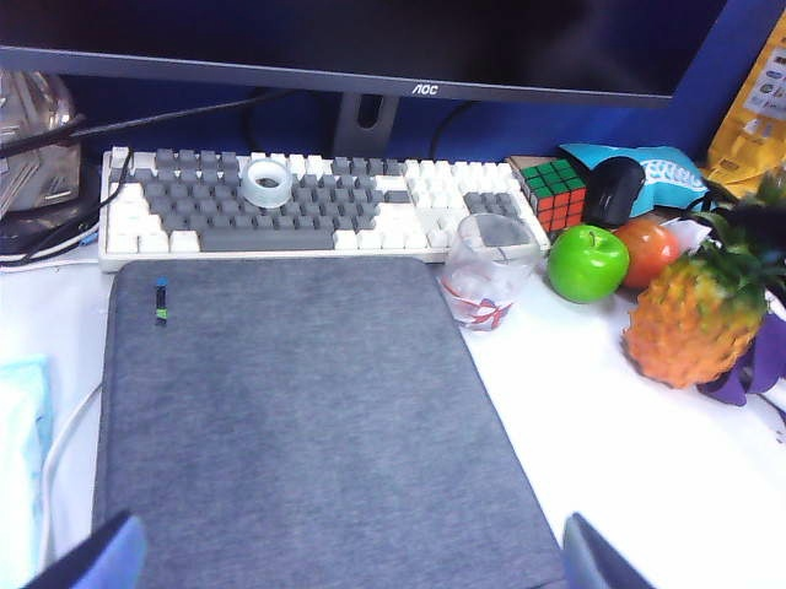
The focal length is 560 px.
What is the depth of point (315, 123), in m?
0.621
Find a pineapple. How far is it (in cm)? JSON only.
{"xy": [696, 318], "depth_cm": 48.7}
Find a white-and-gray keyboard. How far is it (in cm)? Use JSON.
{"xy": [178, 207], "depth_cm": 49.2}
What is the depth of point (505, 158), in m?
0.751
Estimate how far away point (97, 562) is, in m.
0.080
